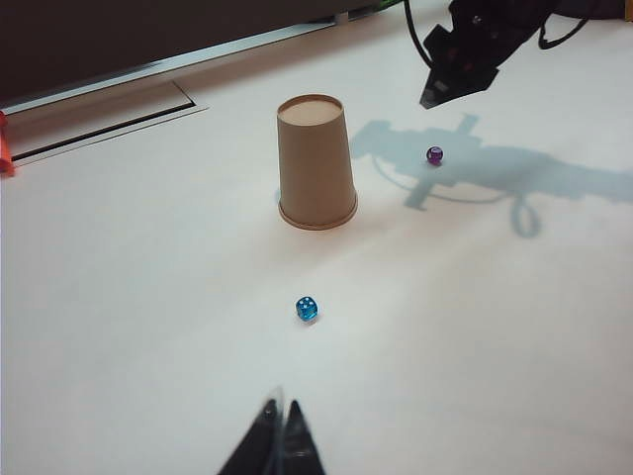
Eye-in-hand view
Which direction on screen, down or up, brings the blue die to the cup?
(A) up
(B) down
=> (A) up
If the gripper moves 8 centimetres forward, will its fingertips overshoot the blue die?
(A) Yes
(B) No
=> (B) No
